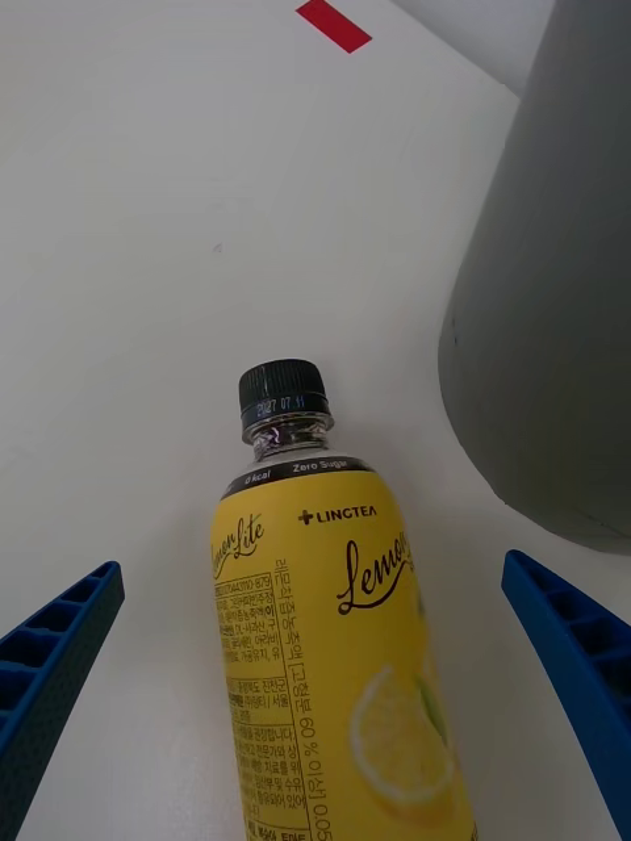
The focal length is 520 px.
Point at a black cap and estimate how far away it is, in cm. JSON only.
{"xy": [279, 386], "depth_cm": 17.1}
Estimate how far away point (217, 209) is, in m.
0.249
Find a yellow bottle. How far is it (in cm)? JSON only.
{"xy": [331, 676], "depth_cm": 12.9}
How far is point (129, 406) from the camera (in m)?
0.216
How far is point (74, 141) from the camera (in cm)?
25.9
